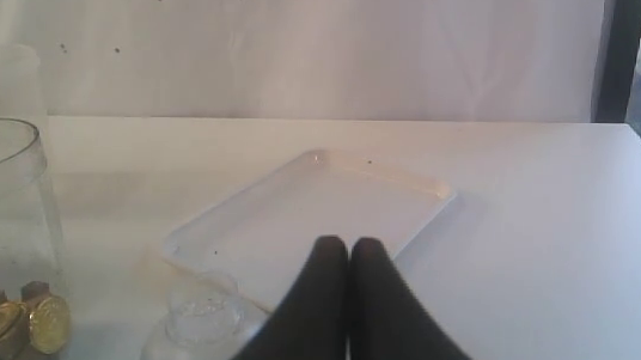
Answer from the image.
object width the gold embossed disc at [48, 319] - 1.0 in
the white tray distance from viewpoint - 20.3 in
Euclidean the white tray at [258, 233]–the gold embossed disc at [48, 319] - 7.5 in
